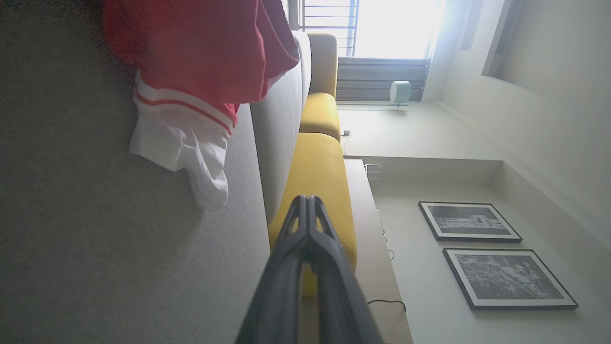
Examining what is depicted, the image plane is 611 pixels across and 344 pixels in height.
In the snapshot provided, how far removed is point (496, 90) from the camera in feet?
7.11

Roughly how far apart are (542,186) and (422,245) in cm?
101.3

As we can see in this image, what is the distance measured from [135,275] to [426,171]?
89.39 inches

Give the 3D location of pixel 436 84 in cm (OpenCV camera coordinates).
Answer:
(180.5, -108.6, 316.0)

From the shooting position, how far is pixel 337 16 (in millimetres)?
3025

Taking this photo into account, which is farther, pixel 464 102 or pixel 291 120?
pixel 464 102

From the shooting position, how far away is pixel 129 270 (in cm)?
16.1

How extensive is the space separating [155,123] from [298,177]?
3.253ft

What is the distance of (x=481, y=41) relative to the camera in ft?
7.91

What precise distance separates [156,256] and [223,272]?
143 millimetres

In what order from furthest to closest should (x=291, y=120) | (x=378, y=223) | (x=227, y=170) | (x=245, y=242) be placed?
(x=378, y=223) > (x=291, y=120) > (x=245, y=242) > (x=227, y=170)

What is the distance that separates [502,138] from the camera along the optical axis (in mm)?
2063

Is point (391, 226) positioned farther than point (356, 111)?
No

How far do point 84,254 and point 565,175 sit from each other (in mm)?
2331

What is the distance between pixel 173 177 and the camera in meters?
0.20

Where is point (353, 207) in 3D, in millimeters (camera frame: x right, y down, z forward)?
(315, 274, 1477)

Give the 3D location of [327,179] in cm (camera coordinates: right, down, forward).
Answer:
(11.5, 7.7, 116.5)

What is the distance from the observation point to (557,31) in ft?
5.13

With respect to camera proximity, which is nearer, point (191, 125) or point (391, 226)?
point (191, 125)

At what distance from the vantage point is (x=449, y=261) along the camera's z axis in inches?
57.68

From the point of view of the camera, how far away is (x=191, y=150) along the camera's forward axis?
194 millimetres

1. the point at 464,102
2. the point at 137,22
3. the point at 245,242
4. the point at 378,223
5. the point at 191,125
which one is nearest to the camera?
the point at 137,22

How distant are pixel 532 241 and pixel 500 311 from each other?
0.68 meters
